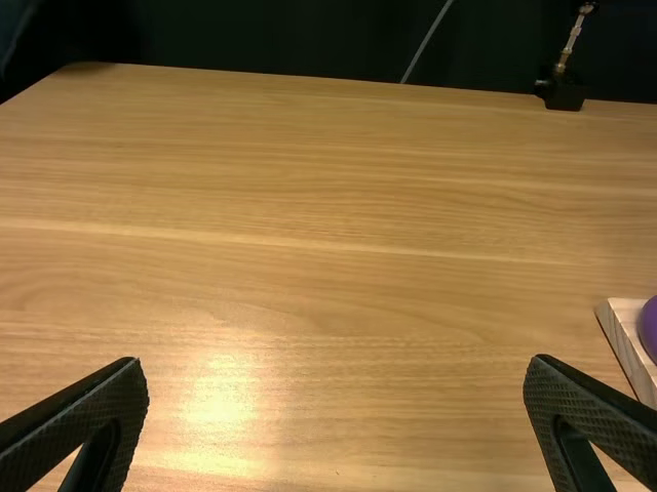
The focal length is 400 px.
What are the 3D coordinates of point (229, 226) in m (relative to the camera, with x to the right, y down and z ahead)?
(-0.083, -0.015, 0.325)

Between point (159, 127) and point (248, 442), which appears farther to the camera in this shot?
point (159, 127)

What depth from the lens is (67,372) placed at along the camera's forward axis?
0.734ft

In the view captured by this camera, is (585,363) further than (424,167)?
No

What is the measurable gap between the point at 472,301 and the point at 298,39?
0.457 metres

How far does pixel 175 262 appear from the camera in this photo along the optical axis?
291 millimetres

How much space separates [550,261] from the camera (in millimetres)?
314

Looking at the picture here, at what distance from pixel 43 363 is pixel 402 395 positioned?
205 millimetres

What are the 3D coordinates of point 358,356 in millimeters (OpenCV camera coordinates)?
(16, 68, 242)

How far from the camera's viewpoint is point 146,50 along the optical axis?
0.578 m

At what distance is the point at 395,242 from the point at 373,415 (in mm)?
144

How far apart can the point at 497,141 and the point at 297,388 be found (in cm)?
37.0

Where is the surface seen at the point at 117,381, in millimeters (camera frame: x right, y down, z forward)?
(-39, 25, 73)

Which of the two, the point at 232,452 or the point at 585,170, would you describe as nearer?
the point at 232,452

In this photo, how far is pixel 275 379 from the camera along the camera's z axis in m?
0.228

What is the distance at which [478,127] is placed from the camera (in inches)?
19.05

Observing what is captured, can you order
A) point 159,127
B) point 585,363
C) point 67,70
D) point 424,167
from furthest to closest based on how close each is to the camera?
point 67,70 > point 159,127 > point 424,167 > point 585,363

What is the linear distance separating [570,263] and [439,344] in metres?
0.143

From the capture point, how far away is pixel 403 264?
0.991 feet

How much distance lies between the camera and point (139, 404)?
78 millimetres

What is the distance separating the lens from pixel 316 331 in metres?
0.253

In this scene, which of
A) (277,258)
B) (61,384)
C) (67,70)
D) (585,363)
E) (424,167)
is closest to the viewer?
(61,384)

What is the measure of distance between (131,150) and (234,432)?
1.034 feet
